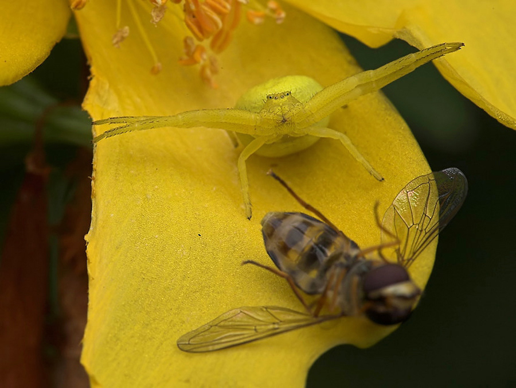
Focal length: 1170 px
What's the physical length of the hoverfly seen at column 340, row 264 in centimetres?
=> About 1.5 centimeters.
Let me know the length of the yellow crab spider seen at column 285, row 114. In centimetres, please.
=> That's around 2.0 centimeters.
